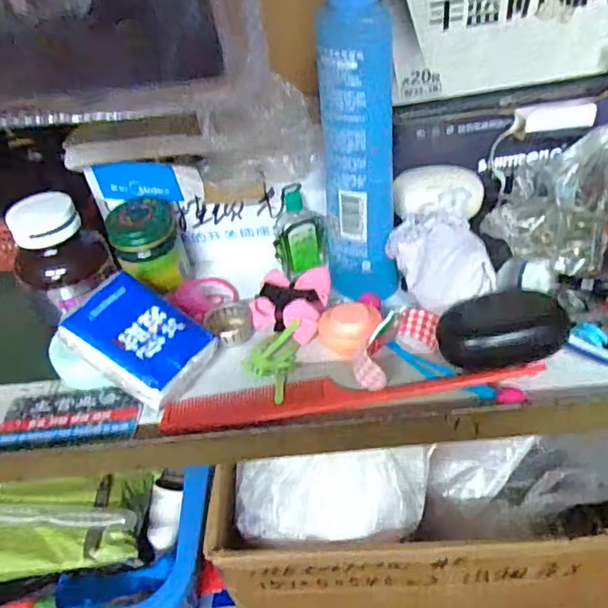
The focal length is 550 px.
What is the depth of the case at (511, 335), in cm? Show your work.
Opposite edges: (437, 341), (569, 317)
Real size ≈ 7.1 cm
Apparent size = √((569 − 437)² + (341 − 317)²) = 134 px
Distance from the camera = focal length × real size / apparent size = 550 × 7.1 / 134 = 29.1 cm
